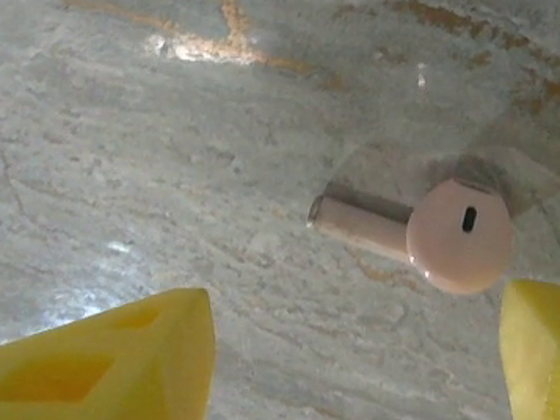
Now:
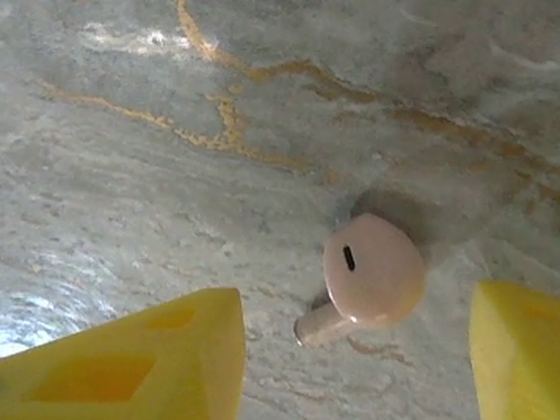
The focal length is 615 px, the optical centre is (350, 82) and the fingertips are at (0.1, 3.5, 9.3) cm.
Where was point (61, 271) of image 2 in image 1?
[82, 194]
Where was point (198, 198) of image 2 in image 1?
[206, 109]
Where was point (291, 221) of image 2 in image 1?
[297, 131]
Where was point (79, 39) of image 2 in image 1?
out of view
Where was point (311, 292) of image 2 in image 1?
[319, 210]
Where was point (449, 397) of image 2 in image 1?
[464, 330]
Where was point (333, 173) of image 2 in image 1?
[335, 75]
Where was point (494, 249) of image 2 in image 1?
[503, 158]
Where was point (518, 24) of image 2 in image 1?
out of view
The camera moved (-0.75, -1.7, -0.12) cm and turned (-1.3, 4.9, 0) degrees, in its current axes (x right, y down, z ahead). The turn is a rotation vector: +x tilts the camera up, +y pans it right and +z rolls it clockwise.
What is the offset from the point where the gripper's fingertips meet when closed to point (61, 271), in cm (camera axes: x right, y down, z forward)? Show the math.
In image 1: (82, 194)
Lens distortion: small
Corrected for the turn = (82, 194) rotated by (1.3, -4.9, 0) degrees = (18, 184)
Shift in y = 184 - 271 = -87 px
Pixels from centre = 184 - 82 = 102 px
Depth = (focal length · move down - pixels from centre · move ahead) / shift = (615 · (-1.7) - 102 · (-0.12)) / (-87) = (-1045.5 - (-12.24)) / (-87) = -1033.26 / (-87) = 11.9 cm
Right of the camera = (x - centre x) · depth / focal length = (61 - 350) · 11.9 / 615 = -5.6 cm
Down from the camera = (y - centre y) · depth / focal length = (271 - 82) · 11.9 / 615 = 3.7 cm
From the fingertips = (right, down, depth) - fingertips = (-5.6, 3.7, 11.9) - (0.1, 3.5, 9.3) = (-5.7, 0.2, 2.6) cm
Between the fingers? no
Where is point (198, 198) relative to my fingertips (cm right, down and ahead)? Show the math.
In image 1: (206, 109)
Lens distortion: small
Corrected for the turn = (206, 109) rotated by (1.3, -4.9, 0) degrees = (149, 96)
Shift in y = 96 - 198 = -102 px
Pixels from centre = 96 - 82 = 14 px
Depth = (focal length · move down - pixels from centre · move ahead) / shift = (615 · (-1.7) - 14 · (-0.12)) / (-102) = (-1045.5 - (-1.68)) / (-102) = -1043.82 / (-102) = 10.2 cm
Right of the camera = (x - centre x) · depth / focal length = (198 - 350) · 10.2 / 615 = -2.5 cm
Down from the camera = (y - centre y) · depth / focal length = (198 - 82) · 10.2 / 615 = 1.9 cm
From the fingertips = (right, down, depth) - fingertips = (-2.5, 1.9, 10.2) - (0.1, 3.5, 9.3) = (-2.6, -1.6, 0.9) cm
Between the fingers? no
